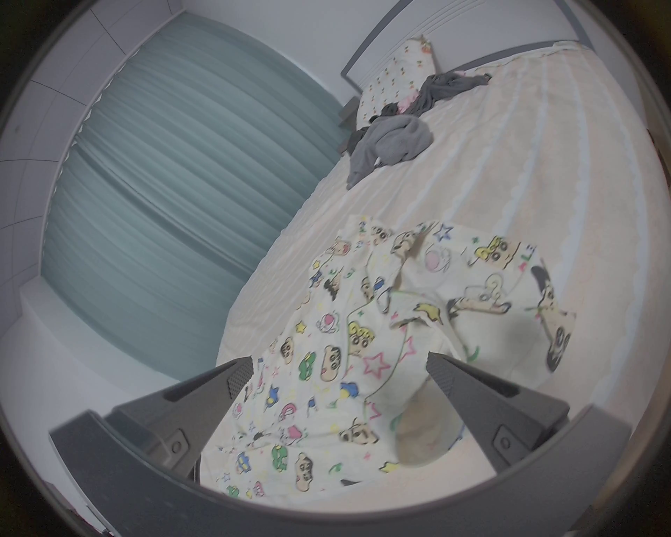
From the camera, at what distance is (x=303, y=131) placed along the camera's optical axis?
1299 mm

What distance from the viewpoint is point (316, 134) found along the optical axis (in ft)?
4.434

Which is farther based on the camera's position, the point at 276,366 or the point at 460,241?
the point at 276,366

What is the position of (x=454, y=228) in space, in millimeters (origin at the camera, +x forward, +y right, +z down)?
(188, 141, -47)

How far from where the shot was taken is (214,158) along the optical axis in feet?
3.626

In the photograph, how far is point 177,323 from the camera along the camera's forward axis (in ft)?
4.478

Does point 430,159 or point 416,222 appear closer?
point 416,222

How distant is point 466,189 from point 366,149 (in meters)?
0.380

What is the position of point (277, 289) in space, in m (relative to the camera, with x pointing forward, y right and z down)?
(0.597, -0.195, 0.070)

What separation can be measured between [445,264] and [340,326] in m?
0.164

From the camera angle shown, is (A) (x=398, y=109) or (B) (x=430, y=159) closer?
(B) (x=430, y=159)

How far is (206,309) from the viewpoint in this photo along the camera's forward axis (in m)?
1.447

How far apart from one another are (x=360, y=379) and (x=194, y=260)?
165.8cm

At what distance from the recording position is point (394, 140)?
1.214 ft

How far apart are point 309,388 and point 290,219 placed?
1420 millimetres

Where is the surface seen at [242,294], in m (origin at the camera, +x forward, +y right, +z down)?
(1.178, -0.649, 0.177)

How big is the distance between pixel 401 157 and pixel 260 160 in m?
1.286

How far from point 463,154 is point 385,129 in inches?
9.13

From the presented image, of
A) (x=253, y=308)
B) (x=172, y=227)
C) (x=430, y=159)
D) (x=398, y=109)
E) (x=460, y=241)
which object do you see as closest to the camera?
(x=460, y=241)

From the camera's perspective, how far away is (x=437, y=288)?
160 millimetres

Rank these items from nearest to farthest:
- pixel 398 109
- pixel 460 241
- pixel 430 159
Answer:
pixel 460 241, pixel 430 159, pixel 398 109

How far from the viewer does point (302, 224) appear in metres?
0.879

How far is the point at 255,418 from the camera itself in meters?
0.280
